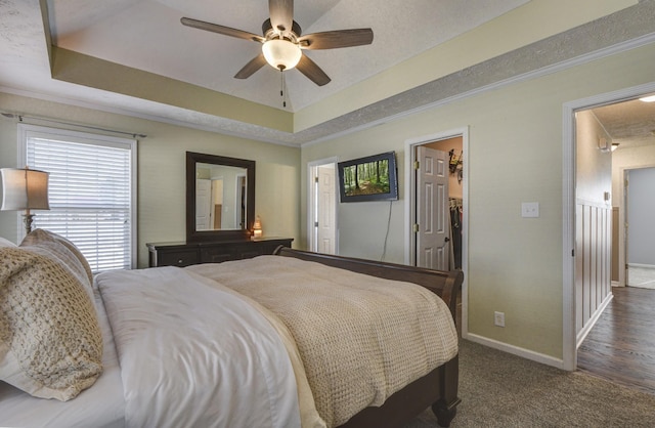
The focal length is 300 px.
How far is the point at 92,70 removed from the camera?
2.88m

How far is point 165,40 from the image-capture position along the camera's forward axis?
9.93 feet

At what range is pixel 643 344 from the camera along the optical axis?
9.28ft

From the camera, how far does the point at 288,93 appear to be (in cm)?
413

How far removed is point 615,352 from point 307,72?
3629 mm

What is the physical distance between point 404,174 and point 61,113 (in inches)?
149

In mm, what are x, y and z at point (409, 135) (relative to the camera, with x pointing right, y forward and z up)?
(973, 3592, 925)

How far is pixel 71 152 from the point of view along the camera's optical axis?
322 centimetres

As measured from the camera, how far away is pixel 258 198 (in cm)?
471

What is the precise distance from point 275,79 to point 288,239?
2203 millimetres

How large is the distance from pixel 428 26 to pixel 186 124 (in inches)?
120

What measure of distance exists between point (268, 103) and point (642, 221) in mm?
8255

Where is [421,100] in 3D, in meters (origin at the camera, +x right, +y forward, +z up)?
(1.00, 3.26, 1.21)

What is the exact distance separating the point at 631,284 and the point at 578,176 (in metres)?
4.16

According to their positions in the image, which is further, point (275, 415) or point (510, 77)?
point (510, 77)

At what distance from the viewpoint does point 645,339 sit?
9.65ft

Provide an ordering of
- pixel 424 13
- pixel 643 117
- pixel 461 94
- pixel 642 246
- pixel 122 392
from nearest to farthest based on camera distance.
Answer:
1. pixel 122 392
2. pixel 424 13
3. pixel 461 94
4. pixel 643 117
5. pixel 642 246

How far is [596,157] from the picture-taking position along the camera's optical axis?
347 centimetres

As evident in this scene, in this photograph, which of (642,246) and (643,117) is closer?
(643,117)

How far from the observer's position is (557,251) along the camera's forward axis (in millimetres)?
2463

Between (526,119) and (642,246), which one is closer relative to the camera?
(526,119)

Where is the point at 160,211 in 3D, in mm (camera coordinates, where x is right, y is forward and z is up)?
(-2072, 3764, 32)

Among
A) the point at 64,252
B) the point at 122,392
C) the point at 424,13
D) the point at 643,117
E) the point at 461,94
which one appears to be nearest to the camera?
the point at 122,392
